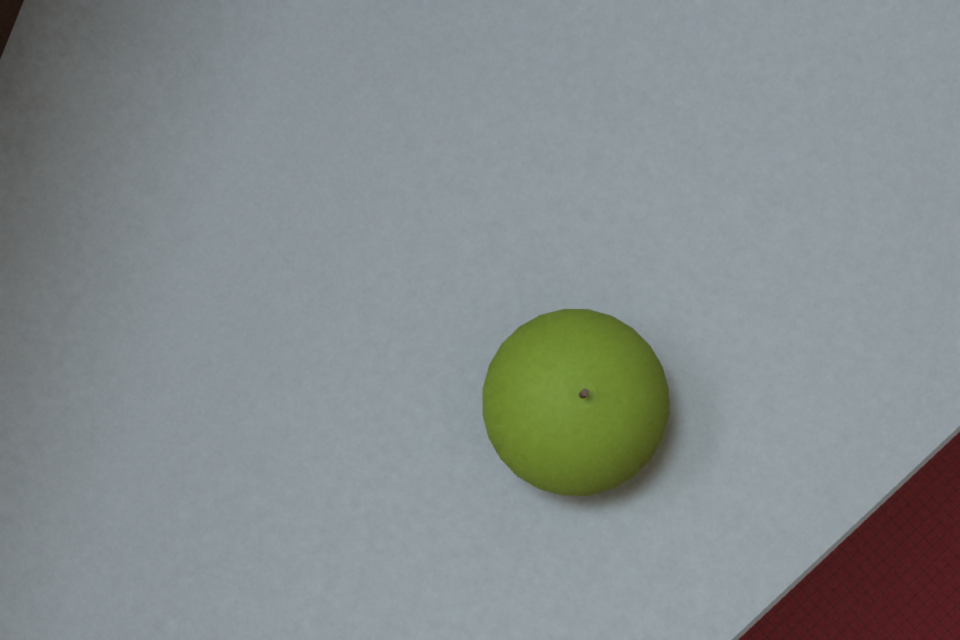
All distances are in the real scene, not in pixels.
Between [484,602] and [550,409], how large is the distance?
9.3 centimetres

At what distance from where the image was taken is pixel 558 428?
16.83 inches

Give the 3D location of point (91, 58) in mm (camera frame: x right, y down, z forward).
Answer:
(-153, -103, 506)

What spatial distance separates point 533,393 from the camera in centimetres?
43.0

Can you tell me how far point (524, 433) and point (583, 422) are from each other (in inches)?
0.81

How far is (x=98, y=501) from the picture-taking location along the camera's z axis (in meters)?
0.482

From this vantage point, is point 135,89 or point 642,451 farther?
point 135,89

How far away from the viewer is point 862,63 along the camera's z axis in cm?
50.8

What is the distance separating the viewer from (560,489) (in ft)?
1.454

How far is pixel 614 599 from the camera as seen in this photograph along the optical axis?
478 mm

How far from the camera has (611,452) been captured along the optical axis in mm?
431

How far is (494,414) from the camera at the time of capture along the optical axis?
0.442 meters

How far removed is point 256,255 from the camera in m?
0.496

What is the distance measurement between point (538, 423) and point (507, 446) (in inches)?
0.68

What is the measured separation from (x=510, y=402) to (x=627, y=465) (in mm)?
45

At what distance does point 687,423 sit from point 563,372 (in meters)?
0.080

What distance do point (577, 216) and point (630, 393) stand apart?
0.095 meters

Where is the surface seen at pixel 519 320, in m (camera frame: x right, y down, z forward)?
(0.015, 0.000, 0.493)

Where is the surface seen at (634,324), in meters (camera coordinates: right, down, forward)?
(0.059, 0.002, 0.493)

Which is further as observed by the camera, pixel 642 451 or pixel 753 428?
pixel 753 428
